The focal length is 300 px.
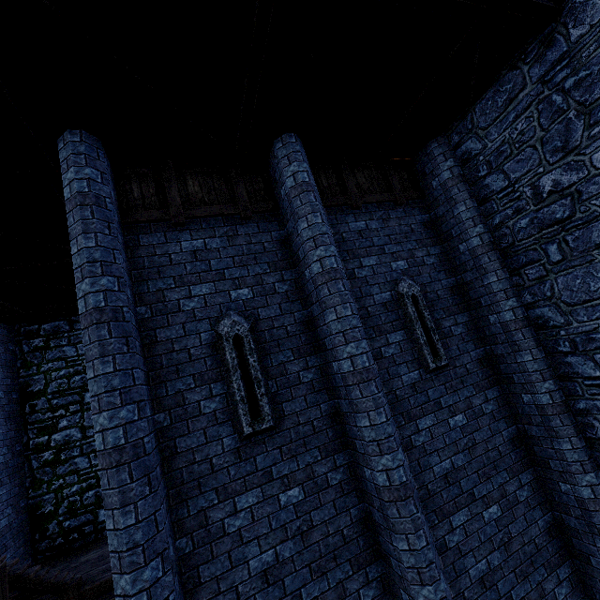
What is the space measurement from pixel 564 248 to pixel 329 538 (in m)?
5.61

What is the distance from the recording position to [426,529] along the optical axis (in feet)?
12.5

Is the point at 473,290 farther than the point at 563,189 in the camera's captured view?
Yes

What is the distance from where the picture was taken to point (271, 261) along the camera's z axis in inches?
201

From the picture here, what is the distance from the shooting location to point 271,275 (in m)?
5.04

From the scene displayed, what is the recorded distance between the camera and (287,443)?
4348 mm

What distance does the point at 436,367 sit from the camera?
5.38 meters

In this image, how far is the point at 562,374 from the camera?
5.09 m

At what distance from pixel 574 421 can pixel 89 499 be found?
12.3 meters

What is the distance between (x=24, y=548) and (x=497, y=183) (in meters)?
14.4

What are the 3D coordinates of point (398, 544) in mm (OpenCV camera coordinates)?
(1242, 3067, 3768)

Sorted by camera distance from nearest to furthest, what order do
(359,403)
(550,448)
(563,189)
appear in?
(359,403) → (563,189) → (550,448)

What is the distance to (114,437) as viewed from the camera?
3.09m

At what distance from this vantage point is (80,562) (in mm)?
7652

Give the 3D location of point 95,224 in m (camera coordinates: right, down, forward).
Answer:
(-2.47, -0.91, 3.62)

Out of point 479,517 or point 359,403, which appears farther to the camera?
point 479,517

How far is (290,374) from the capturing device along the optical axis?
4652mm

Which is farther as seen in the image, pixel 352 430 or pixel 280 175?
pixel 280 175

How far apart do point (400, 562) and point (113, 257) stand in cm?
526

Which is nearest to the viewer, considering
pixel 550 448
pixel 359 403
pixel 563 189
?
pixel 359 403

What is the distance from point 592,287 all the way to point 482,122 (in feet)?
11.2

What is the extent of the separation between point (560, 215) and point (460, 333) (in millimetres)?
2491

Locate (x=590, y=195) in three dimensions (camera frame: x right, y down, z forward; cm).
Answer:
(420, -151, 434)
